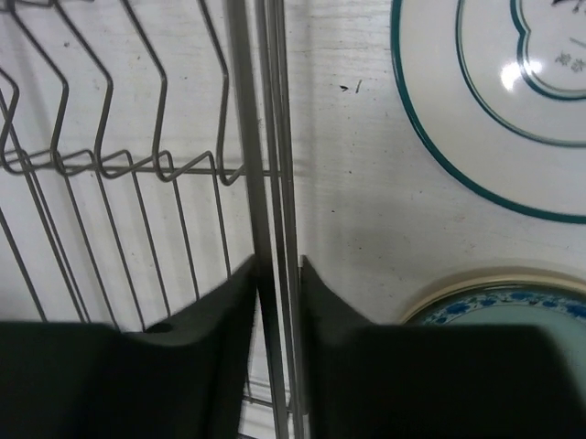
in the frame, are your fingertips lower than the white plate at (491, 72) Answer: Yes.
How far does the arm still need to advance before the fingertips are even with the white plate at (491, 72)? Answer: 3 inches.
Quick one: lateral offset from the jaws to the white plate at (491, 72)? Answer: 4 inches right.
